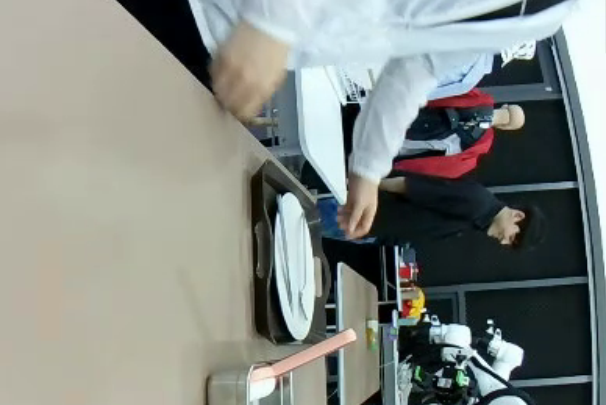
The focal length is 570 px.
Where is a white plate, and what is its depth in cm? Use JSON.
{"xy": [299, 241], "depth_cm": 103.1}
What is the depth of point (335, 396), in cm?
207.4
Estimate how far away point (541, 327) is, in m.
4.358
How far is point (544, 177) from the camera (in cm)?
447.9
